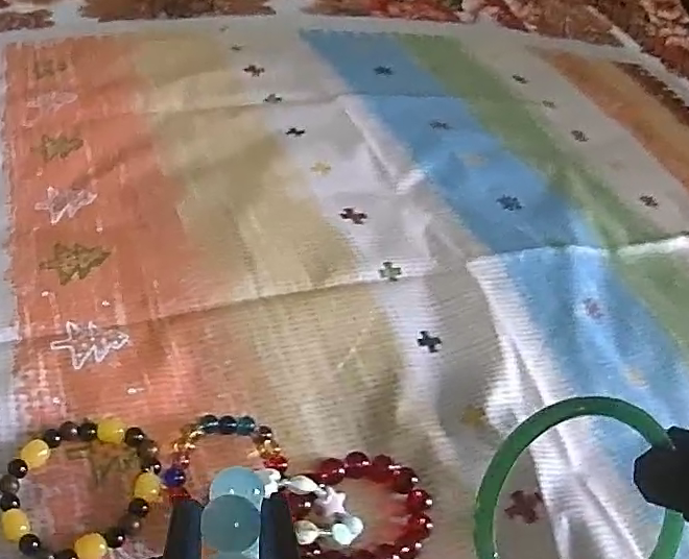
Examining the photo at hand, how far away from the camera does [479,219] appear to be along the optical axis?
481mm

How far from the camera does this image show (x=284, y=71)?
1.992ft

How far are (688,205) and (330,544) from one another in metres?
0.543

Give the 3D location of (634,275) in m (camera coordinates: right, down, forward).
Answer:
(0.236, -0.009, 0.484)

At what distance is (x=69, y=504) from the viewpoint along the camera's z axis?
0.258 meters

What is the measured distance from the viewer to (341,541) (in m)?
0.269

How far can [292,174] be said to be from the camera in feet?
1.561

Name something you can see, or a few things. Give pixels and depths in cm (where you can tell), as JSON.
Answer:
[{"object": "striped patterned cloth", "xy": [323, 216], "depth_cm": 44.6}, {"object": "yellow-and-dark bead bracelet", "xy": [77, 492]}, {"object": "small multicolour bracelet", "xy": [229, 430]}, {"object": "white shell bracelet", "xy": [328, 524]}]

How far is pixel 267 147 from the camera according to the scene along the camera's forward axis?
498mm

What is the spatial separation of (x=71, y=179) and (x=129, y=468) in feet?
0.786

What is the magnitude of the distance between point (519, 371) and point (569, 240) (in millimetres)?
161

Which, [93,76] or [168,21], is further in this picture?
[168,21]

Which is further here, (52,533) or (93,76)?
(93,76)

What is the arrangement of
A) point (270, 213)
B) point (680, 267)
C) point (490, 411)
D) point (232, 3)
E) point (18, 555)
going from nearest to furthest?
point (18, 555) → point (490, 411) → point (270, 213) → point (680, 267) → point (232, 3)

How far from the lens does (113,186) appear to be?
43.1 cm

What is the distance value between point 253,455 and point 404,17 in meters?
0.674

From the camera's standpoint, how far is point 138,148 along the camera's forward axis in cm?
46.9

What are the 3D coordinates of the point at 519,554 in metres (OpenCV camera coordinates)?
(0.091, 0.132, 0.290)
